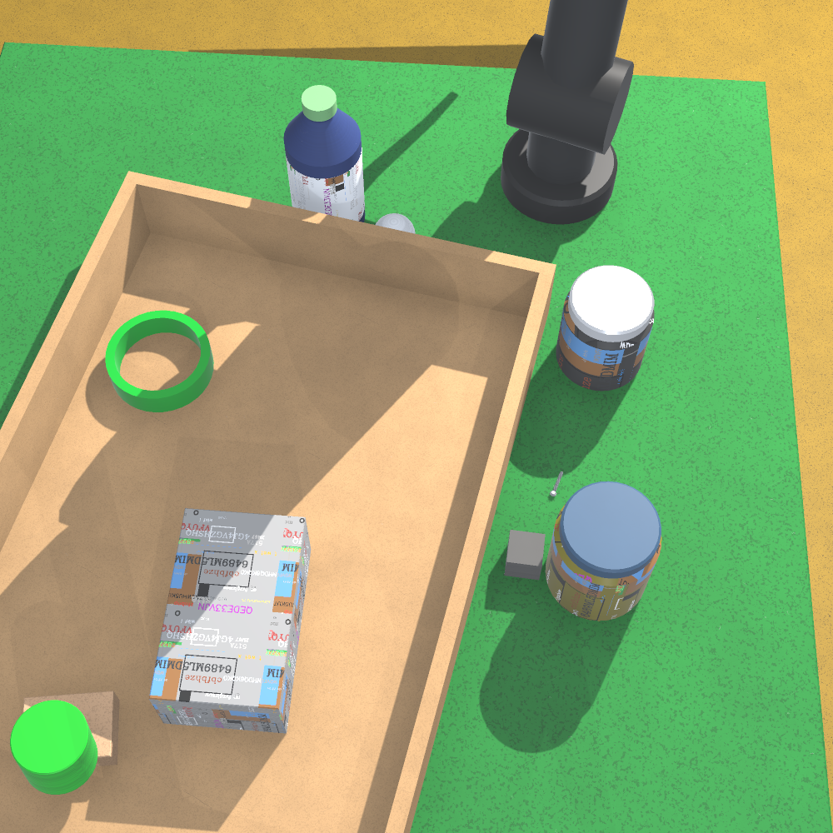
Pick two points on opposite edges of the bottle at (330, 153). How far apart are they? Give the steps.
Physical span ≈ 6.7 cm
Edges: (286, 156), (361, 152)
Span in pixels = √((361 − 286)² + (156 − 152)²) = 75 px
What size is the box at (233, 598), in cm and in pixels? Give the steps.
Physical span ≈ 16.6 cm
Edges: (216, 727), (245, 512)
Span in pixels = √((245 − 216)² + (727 − 512)²) = 217 px
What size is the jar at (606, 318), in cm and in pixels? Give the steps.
Physical span ≈ 11.2 cm
Edges: (589, 389), (620, 267)
Span in pixels = √((620 − 589)² + (389 − 267)²) = 126 px
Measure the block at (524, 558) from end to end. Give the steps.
Physical span ≈ 3.8 cm
Edges: (522, 577), (527, 532)
Span in pixels = √((527 − 522)² + (577 − 532)²) = 45 px
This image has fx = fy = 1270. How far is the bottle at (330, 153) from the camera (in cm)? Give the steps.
Distance = focal length × physical span / span in pixels = 1270 × 6.7 / 75 = 113.5 cm
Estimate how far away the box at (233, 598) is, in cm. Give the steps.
Distance = focal length × physical span / span in pixels = 1270 × 16.6 / 217 = 97.2 cm
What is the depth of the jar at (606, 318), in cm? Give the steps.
Distance = focal length × physical span / span in pixels = 1270 × 11.2 / 126 = 112.9 cm
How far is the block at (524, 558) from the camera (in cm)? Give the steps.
Distance = focal length × physical span / span in pixels = 1270 × 3.8 / 45 = 107.2 cm
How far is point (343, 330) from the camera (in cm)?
116.4
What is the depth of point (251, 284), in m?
1.190
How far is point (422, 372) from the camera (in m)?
1.142
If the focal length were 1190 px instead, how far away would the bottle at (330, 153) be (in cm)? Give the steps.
Distance = focal length × physical span / span in pixels = 1190 × 6.7 / 75 = 106.3 cm
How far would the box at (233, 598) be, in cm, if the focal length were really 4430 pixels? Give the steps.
Distance = focal length × physical span / span in pixels = 4430 × 16.6 / 217 = 338.9 cm
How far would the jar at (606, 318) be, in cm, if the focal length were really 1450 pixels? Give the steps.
Distance = focal length × physical span / span in pixels = 1450 × 11.2 / 126 = 128.9 cm
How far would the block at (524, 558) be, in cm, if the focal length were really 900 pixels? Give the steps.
Distance = focal length × physical span / span in pixels = 900 × 3.8 / 45 = 76.0 cm
